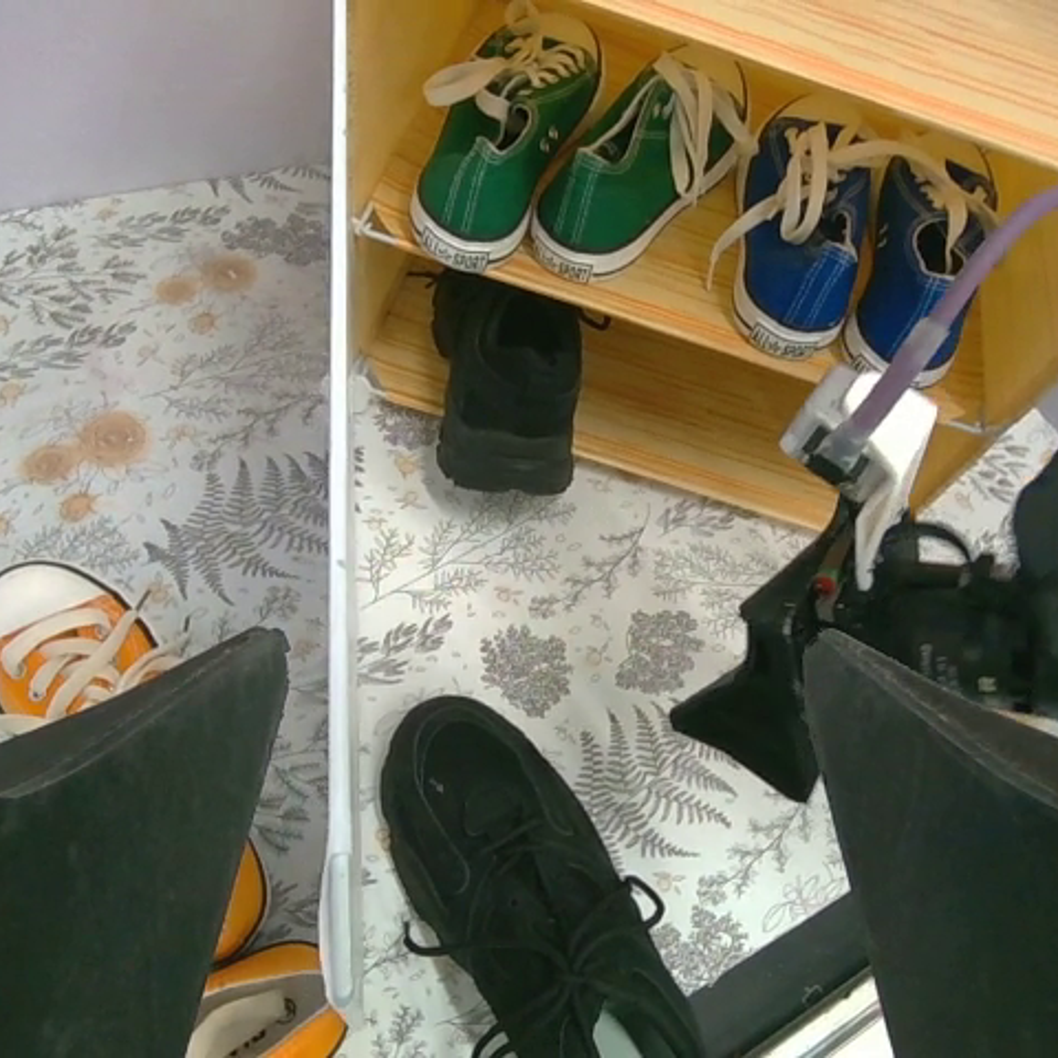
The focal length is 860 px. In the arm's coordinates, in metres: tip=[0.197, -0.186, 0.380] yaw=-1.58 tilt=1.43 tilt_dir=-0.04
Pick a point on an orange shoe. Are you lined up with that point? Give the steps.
Orange shoe: pixel (265, 1003)
Spot straight below the gripper: (406, 927)
Error right in the picture ≈ -0.063 m
Error up in the picture ≈ -0.040 m
Picture right, in the arm's axes = (cos(yaw), sin(yaw)) = (cos(-1.58), sin(-1.58)) = (-0.009, -1.000)
Picture up, in the arm's axes = (-sin(yaw), cos(yaw)) = (1.000, -0.009)
Move = error right * picture right + error up * picture up = -0.063 * (-0.009, -1.000) + (-0.040) * (1.000, -0.009) = (-0.039, 0.063) m
New position = tip + move = (0.197, -0.186) + (-0.039, 0.063) = (0.158, -0.123) m
Length of the move = sqrt((-0.039)^2 + 0.063^2) = 0.074 m
Lined up (within 0.02 m)? 0.074 >= 0.02, so no
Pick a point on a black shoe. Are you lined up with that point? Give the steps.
Black shoe: pixel (501, 858)
Spot straight below the gripper: (406, 927)
Error right in the picture ≈ 0.040 m
Error up in the picture ≈ 0.024 m
Picture right, in the arm's axes = (cos(yaw), sin(yaw)) = (cos(-1.58), sin(-1.58)) = (-0.009, -1.000)
Picture up, in the arm's axes = (-sin(yaw), cos(yaw)) = (1.000, -0.009)
Move = error right * picture right + error up * picture up = 0.040 * (-0.009, -1.000) + 0.024 * (1.000, -0.009) = (0.024, -0.040) m
New position = tip + move = (0.197, -0.186) + (0.024, -0.040) = (0.221, -0.226) m
Length of the move = sqrt(0.024^2 + (-0.040)^2) = 0.047 m
Lined up (within 0.02 m)? 0.047 >= 0.02, so no
